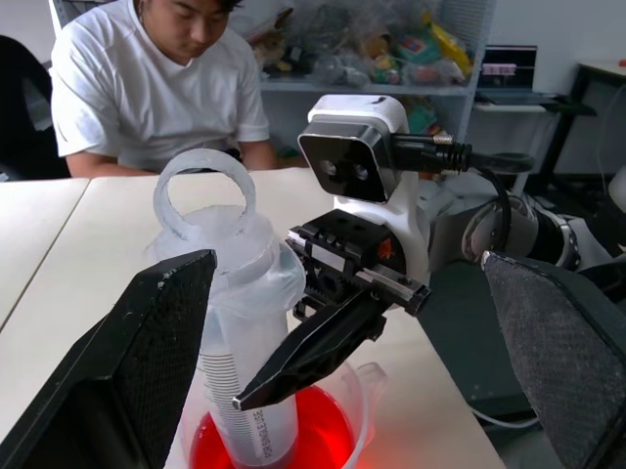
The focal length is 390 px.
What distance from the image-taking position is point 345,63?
1453 millimetres

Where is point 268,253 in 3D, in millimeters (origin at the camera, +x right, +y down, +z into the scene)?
(-17, 6, 140)

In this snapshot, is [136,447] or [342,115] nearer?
[136,447]

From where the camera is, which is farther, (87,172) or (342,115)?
(87,172)

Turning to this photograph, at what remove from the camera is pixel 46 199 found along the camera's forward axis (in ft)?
1.681

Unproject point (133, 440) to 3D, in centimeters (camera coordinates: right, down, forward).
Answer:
(-2.9, 3.3, 6.1)

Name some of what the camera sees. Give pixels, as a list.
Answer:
- plunger ring [205, 191]

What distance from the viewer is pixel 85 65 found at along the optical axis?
0.739 meters

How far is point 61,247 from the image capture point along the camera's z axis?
0.427 m

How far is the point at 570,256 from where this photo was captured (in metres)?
0.292

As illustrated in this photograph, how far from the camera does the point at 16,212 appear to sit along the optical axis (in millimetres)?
481

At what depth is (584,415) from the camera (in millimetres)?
63

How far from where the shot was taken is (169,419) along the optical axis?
0.232 feet

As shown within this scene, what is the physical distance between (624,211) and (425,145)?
0.657 ft

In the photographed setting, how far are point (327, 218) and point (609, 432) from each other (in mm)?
150

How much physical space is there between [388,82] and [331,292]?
1.474 m

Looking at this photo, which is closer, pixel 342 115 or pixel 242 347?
pixel 242 347
